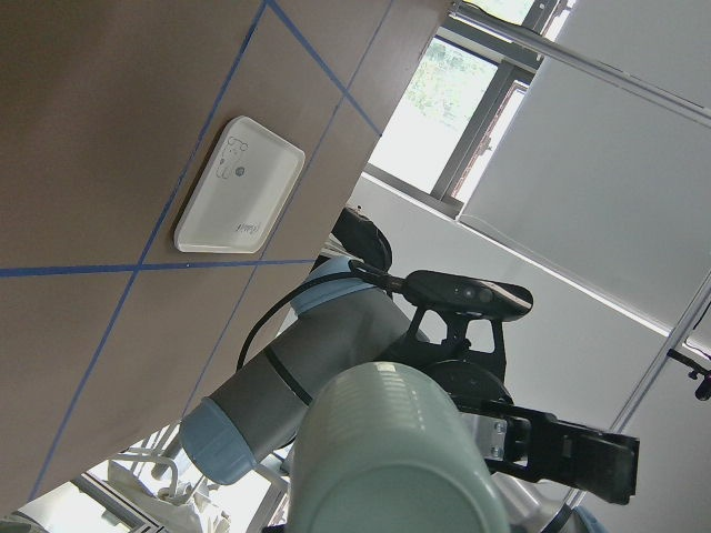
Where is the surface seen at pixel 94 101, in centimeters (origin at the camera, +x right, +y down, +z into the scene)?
(-25.7, -16.5, 50.8)

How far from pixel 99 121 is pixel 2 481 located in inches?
20.69

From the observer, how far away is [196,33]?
0.583 metres

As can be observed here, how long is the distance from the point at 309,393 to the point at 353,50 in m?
0.766

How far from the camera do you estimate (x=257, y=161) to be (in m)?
0.860

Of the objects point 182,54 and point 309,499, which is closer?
point 309,499

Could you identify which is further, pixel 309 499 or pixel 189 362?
pixel 189 362

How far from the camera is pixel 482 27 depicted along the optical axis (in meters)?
1.374

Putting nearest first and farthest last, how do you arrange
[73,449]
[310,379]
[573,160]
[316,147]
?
[310,379] < [73,449] < [316,147] < [573,160]

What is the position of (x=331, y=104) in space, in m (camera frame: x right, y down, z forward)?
(-0.047, -0.324, 1.020)

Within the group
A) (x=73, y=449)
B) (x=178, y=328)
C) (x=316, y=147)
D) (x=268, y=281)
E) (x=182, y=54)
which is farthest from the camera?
(x=268, y=281)

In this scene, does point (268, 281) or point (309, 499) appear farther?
point (268, 281)

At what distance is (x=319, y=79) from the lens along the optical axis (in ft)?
2.996

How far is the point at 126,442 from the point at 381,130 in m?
0.967

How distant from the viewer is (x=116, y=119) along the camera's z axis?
54.5cm

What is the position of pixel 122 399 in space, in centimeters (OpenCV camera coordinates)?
(-40.0, 22.5, 88.6)

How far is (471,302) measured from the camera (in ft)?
1.165

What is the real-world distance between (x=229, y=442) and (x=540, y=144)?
2.440 meters

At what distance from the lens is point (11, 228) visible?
1.635 ft

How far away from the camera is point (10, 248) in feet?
1.670

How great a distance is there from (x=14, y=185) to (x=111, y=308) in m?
0.278

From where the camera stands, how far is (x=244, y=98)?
73.8 centimetres

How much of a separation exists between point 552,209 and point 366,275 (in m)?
2.318
